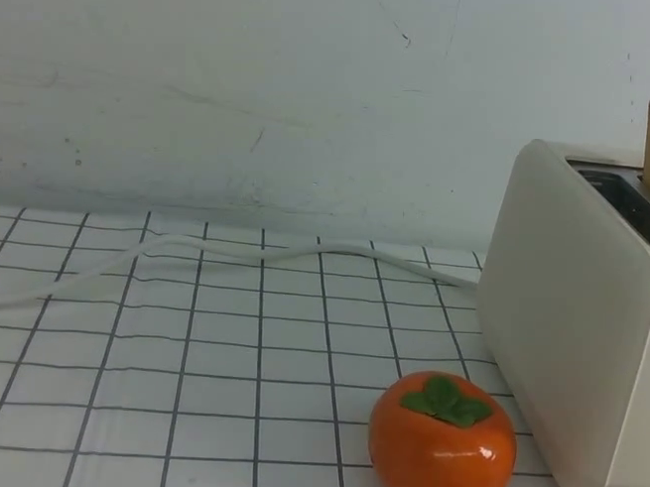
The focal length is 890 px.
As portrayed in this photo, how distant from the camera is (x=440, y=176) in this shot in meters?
0.81

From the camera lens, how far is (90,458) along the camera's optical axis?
0.50 metres

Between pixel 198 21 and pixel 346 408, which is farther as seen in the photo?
pixel 198 21

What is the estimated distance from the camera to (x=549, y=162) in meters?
0.57

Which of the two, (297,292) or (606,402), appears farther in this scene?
(297,292)

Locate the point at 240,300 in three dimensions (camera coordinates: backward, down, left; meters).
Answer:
(-0.688, 0.043, 0.063)

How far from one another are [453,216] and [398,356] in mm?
228

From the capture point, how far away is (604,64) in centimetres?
77.1

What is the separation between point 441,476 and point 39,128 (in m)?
0.49

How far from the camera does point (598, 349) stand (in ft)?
1.54

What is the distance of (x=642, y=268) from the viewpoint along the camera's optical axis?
43.7 cm

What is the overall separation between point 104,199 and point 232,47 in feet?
0.59

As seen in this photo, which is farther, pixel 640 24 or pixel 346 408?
pixel 640 24

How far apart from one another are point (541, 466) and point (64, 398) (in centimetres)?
29.2

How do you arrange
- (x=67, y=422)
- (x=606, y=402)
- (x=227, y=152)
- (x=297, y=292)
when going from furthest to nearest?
1. (x=227, y=152)
2. (x=297, y=292)
3. (x=67, y=422)
4. (x=606, y=402)

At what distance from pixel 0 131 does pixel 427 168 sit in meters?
0.36

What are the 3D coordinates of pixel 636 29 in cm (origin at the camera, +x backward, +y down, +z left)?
(-75.7, -18.6, -26.9)

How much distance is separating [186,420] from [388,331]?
7.41 inches

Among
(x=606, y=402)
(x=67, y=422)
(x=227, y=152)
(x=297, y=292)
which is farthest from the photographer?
(x=227, y=152)

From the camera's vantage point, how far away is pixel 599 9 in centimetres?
74.9

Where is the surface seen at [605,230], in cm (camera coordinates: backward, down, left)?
(-47.8, -0.7, -15.3)

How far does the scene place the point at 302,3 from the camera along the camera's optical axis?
741 mm

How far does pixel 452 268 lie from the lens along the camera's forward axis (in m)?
0.80
